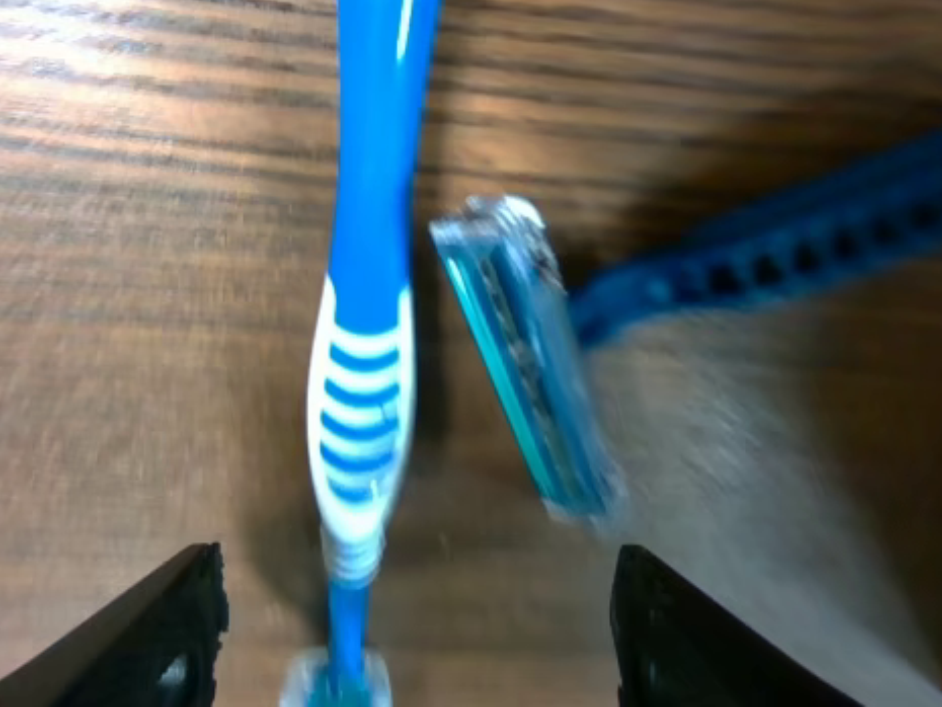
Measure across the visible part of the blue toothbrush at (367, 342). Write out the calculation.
Real size ≈ 1.3 cm
Edges: (314, 338), (413, 346)
Size in pixels = √((413 - 314)² + (346 - 338)²) = 99 px
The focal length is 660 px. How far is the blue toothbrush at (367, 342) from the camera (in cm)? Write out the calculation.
Depth = focal length · real size / size in pixels = 660 · 1.3 / 99 = 8.7 cm
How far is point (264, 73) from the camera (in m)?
0.076
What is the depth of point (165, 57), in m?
0.074
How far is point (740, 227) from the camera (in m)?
0.083
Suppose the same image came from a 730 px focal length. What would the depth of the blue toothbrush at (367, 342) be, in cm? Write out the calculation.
Depth = focal length · real size / size in pixels = 730 · 1.3 / 99 = 9.6 cm
